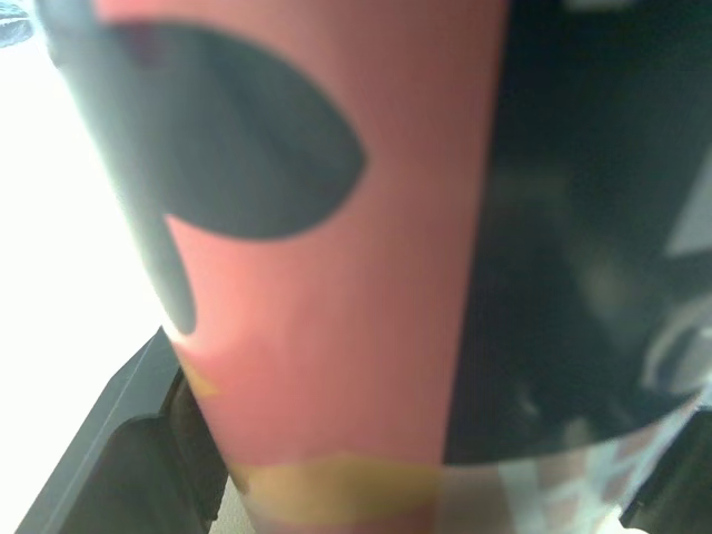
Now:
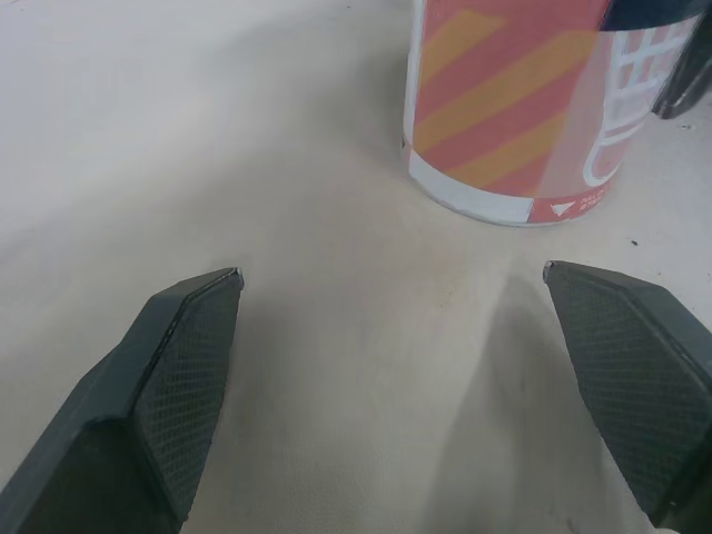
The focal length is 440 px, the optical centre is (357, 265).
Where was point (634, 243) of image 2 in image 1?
out of view
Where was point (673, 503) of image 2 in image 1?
on the gripper
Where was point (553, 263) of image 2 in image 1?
out of view
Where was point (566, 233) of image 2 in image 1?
out of view
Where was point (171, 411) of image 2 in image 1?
on the gripper
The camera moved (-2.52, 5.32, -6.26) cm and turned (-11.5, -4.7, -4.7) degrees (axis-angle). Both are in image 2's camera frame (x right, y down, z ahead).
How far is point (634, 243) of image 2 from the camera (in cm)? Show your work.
Same point in image 1: out of view, so can't triangulate
Depth by eye ≈ 12.1 cm
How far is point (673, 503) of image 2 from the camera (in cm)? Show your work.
Same point in image 1: it moves with the camera, so can't triangulate
Depth by eye ≈ 6.2 cm
